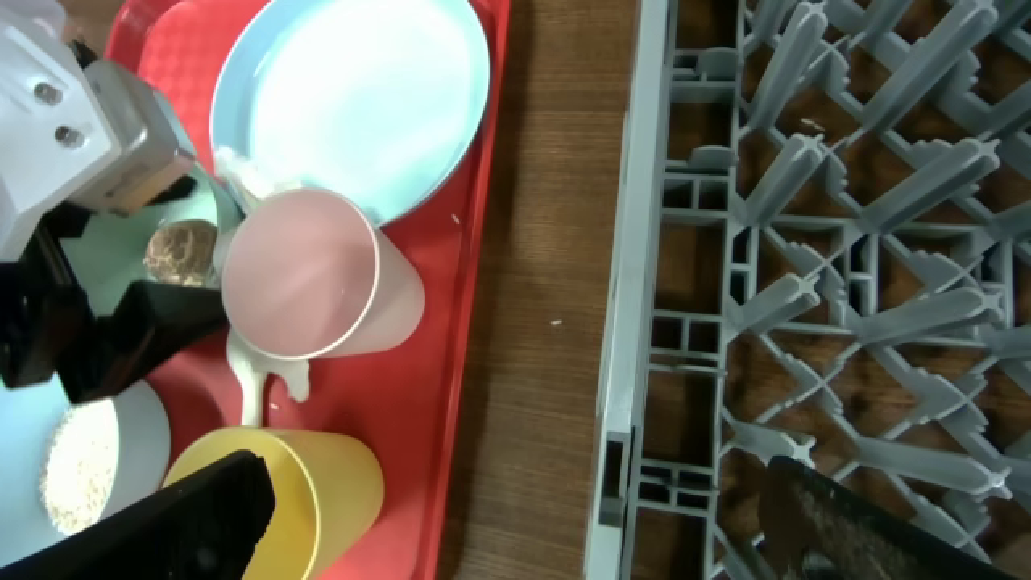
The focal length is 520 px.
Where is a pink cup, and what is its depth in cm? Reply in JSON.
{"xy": [324, 295], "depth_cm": 29.1}
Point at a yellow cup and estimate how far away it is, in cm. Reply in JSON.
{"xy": [324, 468], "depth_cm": 22.5}
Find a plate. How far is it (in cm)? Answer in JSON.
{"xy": [351, 87], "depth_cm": 33.6}
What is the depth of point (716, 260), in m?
0.27
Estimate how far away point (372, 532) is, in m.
0.28
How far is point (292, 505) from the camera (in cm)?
27.4
